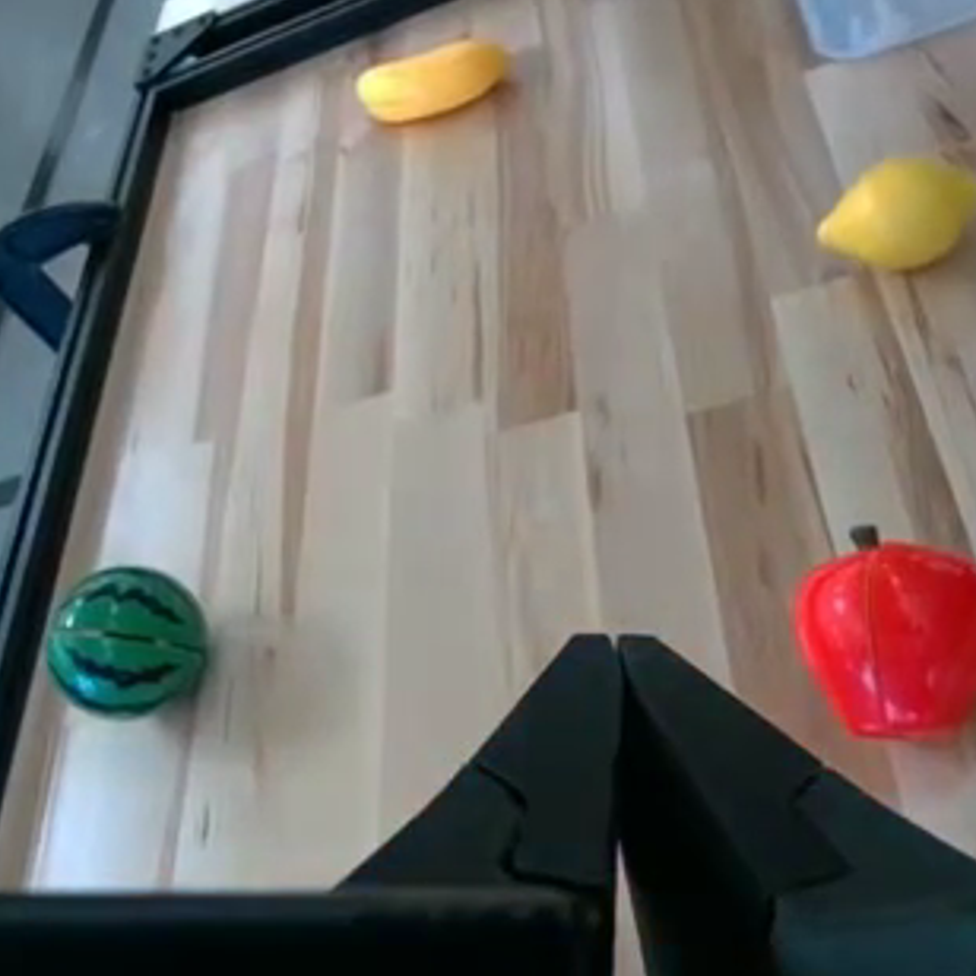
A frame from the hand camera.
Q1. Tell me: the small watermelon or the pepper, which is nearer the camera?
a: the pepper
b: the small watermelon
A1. a

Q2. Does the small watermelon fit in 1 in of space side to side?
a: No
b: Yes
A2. a

